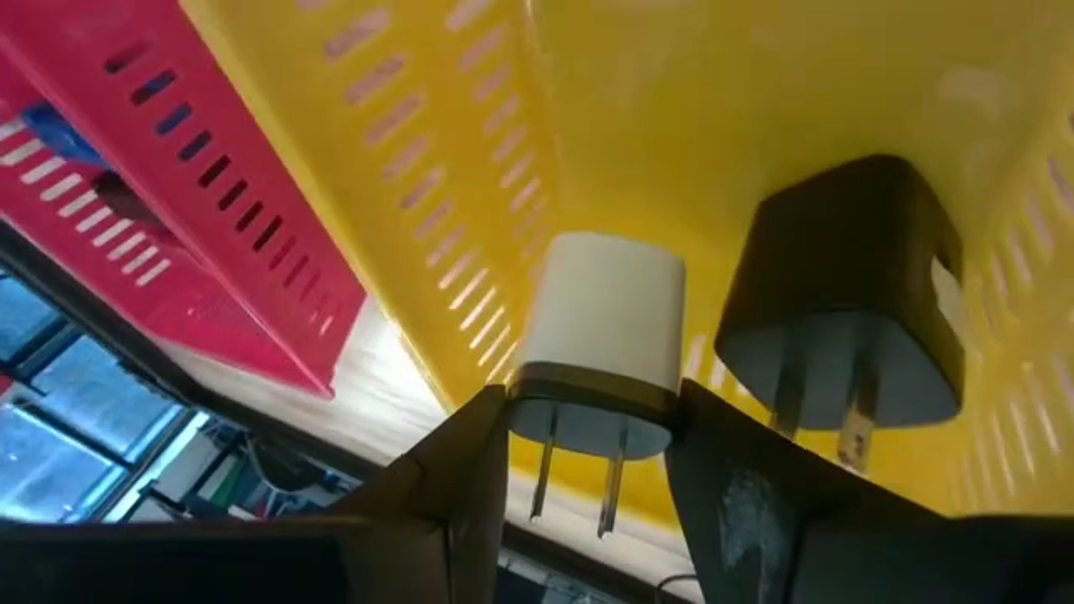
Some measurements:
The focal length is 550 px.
Identify the one closer to the camera: the yellow tray at pixel [705, 116] or the black charger at pixel [848, 311].
(A) the black charger
(B) the yellow tray
A

Tell me the width of the black charger at pixel [848, 311] in the real world.
(A) 4.8 cm
(B) 22.6 cm
(C) 2.2 cm
(D) 10.4 cm
A

Tell me the distance between the camera and the white charger at pixel [599, 336].
(A) 8.9 cm
(B) 4.5 cm
A

